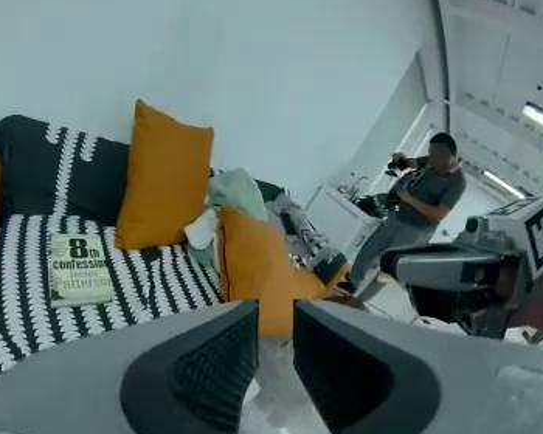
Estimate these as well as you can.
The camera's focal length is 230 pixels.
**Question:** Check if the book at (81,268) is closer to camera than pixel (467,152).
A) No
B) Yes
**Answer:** B

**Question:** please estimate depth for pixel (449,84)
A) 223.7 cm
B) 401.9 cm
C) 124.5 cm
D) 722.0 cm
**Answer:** A

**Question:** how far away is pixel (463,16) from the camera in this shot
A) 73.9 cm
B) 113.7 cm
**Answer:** B

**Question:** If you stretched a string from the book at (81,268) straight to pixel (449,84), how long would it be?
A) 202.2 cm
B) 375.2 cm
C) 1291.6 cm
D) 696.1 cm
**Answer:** B

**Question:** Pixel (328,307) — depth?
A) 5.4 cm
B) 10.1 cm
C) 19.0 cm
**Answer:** B

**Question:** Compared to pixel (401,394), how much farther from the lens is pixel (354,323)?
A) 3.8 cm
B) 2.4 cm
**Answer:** A

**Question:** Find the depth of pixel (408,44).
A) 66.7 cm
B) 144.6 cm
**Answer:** B

